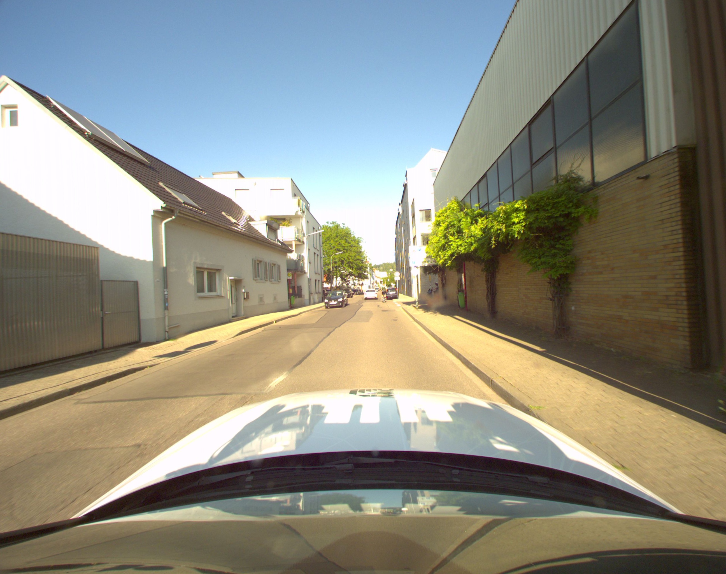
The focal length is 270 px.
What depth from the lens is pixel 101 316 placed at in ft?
26.0

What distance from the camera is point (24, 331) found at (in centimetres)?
611

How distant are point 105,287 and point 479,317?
12.5m

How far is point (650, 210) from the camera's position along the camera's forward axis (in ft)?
13.4

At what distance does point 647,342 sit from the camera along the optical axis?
4.26m

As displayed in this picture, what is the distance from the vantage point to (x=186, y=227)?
35.7 feet

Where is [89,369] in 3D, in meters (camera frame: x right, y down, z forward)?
(-6.88, 2.05, 6.71)

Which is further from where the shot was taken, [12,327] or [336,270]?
[336,270]

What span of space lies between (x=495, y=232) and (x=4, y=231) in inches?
608

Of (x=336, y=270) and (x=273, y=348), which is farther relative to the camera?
(x=336, y=270)

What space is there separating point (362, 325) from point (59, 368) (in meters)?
8.93

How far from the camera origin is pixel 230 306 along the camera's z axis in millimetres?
13667

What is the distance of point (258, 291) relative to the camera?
16862mm

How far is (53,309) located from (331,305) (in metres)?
16.6

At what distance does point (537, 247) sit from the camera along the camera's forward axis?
22.5 ft

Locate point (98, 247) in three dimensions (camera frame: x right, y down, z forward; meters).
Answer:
(-9.08, -1.25, 9.15)

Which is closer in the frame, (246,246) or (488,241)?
(488,241)

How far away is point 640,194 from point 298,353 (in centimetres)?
728

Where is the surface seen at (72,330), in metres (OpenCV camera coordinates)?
(-7.73, 1.15, 7.10)

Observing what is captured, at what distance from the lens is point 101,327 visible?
7.85 meters

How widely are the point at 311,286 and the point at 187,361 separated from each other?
21969mm

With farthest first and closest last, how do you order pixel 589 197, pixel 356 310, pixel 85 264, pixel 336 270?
pixel 336 270 → pixel 356 310 → pixel 85 264 → pixel 589 197

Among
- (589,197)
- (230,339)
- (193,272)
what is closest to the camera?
(589,197)
